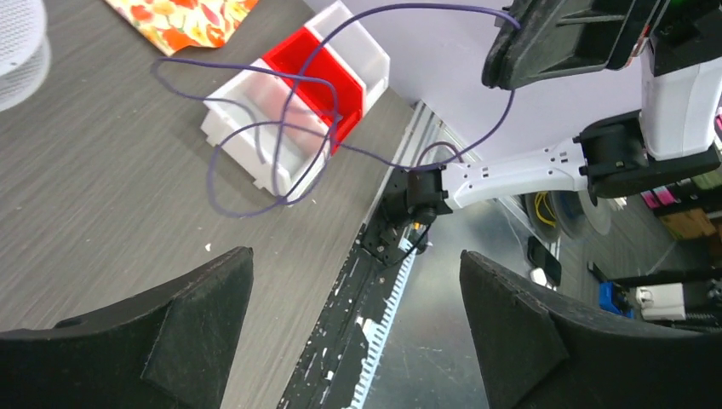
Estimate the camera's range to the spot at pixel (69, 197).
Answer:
Maybe 16.4in.
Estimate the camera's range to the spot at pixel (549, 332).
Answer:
Maybe 3.0in.
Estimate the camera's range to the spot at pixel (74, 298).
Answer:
Maybe 15.5in.
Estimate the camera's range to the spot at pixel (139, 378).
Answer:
Maybe 2.8in.
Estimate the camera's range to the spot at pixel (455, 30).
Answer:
Maybe 27.8in.
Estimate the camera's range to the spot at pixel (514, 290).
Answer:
Maybe 3.7in.
